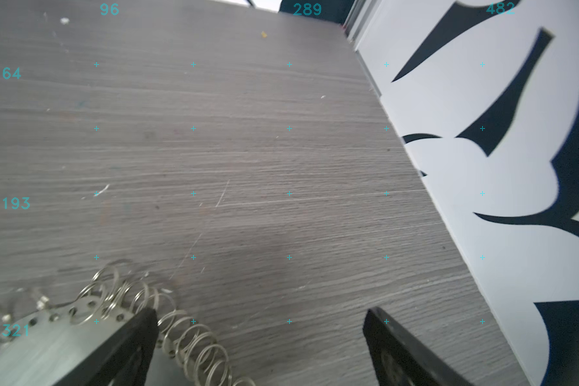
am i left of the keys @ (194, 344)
no
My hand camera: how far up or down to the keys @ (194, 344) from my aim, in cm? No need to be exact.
down: 6
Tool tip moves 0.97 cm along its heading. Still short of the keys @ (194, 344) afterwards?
yes
